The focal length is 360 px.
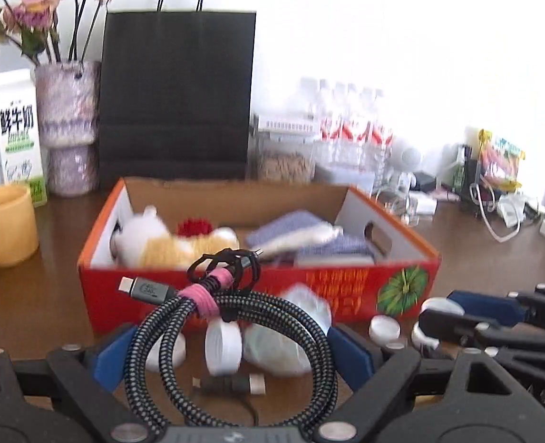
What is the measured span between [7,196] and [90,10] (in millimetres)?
403

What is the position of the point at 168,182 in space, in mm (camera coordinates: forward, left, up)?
(456, 138, 52)

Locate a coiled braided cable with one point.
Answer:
(232, 342)

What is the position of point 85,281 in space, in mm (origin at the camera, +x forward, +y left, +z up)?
(242, 142, -45)

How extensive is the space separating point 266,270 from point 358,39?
61.2 cm

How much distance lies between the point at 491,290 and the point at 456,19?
2.174ft

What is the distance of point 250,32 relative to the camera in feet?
1.696

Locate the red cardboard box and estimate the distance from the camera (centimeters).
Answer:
(332, 290), 29.9 centimeters

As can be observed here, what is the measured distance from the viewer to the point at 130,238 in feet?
1.060

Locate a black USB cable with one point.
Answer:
(232, 384)

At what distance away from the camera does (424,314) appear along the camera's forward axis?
20.2 cm

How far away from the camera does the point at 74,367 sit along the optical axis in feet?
0.250

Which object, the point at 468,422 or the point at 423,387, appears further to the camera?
the point at 423,387

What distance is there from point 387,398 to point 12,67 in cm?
79.4

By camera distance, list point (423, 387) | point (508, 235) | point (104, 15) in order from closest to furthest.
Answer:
point (423, 387) → point (104, 15) → point (508, 235)

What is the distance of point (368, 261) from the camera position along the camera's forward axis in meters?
0.357

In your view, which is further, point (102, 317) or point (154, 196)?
point (154, 196)

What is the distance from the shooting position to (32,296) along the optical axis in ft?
0.983

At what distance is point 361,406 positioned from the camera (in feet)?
0.223

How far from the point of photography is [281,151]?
61.7cm
